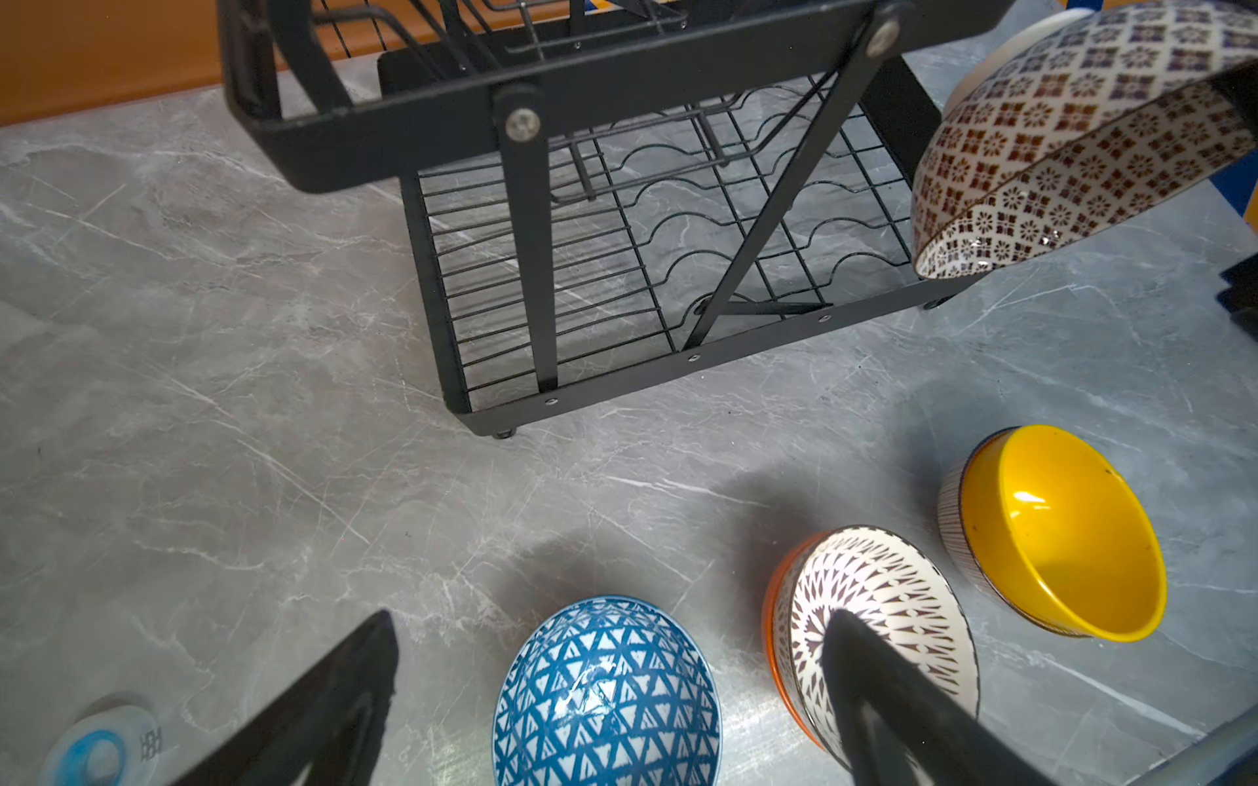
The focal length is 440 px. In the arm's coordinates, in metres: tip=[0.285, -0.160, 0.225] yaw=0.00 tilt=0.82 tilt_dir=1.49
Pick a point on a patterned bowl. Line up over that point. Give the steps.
Patterned bowl: at (609, 713)
Going straight down, the gripper lands at: (591, 583)
Error right in the image ≈ 0.012 m
Error up in the image ≈ -0.067 m
Image right, in the arm's axes = (cos(yaw), sin(yaw)) = (cos(0.00), sin(0.00)) = (1.000, 0.000)
Image up, in the arm's axes = (-sin(yaw), cos(yaw)) = (0.000, 1.000)
Move = error right × image right + error up × image up = 0.012 × (1.000, 0.000) + (-0.067) × (0.000, 1.000) = (0.012, -0.067) m
Goal = tip + move = (0.285, -0.160) + (0.012, -0.067) = (0.297, -0.227) m
Distance to move = √(0.012² + (-0.067)²) = 0.068 m
Lined up already (within 0.02 m)? 0.068 ≥ 0.02, so no
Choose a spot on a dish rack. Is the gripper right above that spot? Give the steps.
Dish rack: at (718, 255)
Going straight down, the gripper lands at: (591, 583)
Error right in the image ≈ 0.102 m
Error up in the image ≈ 0.235 m
Image right, in the arm's axes = (cos(yaw), sin(yaw)) = (cos(0.00), sin(0.00)) = (1.000, 0.000)
Image up, in the arm's axes = (-sin(yaw), cos(yaw)) = (0.000, 1.000)
Move = error right × image right + error up × image up = 0.102 × (1.000, 0.000) + 0.235 × (0.000, 1.000) = (0.102, 0.235) m
Goal = tip + move = (0.285, -0.160) + (0.102, 0.235) = (0.387, 0.075) m
Distance to move = √(0.102² + 0.235²) = 0.256 m
Lined up (within 0.02 m)? 0.256 ≥ 0.02, so no
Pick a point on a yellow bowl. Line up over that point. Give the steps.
Yellow bowl: at (1042, 511)
Going straight down, the gripper lands at: (591, 583)
Error right in the image ≈ 0.297 m
Error up in the image ≈ 0.040 m
Image right, in the arm's axes = (cos(yaw), sin(yaw)) = (cos(0.00), sin(0.00)) = (1.000, 0.000)
Image up, in the arm's axes = (-sin(yaw), cos(yaw)) = (0.000, 1.000)
Move = error right × image right + error up × image up = 0.297 × (1.000, 0.000) + 0.040 × (0.000, 1.000) = (0.297, 0.040) m
Goal = tip + move = (0.285, -0.160) + (0.297, 0.040) = (0.582, -0.120) m
Distance to move = √(0.297² + 0.040²) = 0.300 m
Lined up already (within 0.02 m)? 0.300 ≥ 0.02, so no
